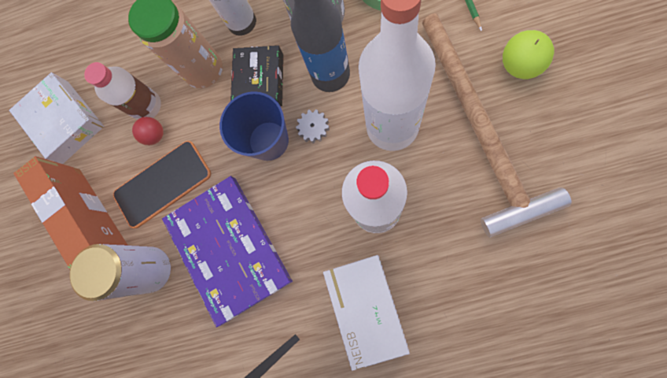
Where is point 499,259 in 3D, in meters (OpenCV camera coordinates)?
(0.221, 0.094, 0.541)

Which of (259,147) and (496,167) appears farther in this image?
(259,147)

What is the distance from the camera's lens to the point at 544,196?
1.726 feet

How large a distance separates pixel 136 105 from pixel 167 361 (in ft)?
1.207

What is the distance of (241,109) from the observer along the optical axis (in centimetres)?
55.9

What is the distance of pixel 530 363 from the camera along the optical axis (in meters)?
0.515

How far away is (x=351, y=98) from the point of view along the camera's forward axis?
604mm

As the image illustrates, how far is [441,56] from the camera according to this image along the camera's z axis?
57.7cm

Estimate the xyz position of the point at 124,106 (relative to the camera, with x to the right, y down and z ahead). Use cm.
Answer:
(-29.8, -11.7, 58.0)

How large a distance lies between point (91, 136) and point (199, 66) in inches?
8.76

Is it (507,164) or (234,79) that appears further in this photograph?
(234,79)

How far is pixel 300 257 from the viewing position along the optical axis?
57.3cm

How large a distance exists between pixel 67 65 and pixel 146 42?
0.874ft

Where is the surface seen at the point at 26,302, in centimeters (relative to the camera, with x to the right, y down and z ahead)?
(-46.2, 17.0, 61.2)

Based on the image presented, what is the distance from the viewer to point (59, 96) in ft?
2.048

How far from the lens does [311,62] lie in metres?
0.523

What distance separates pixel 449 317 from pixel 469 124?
0.268m

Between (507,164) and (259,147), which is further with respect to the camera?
(259,147)

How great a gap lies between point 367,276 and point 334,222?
0.349 ft

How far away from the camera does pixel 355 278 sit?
49.9 cm

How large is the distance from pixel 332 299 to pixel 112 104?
0.405 metres
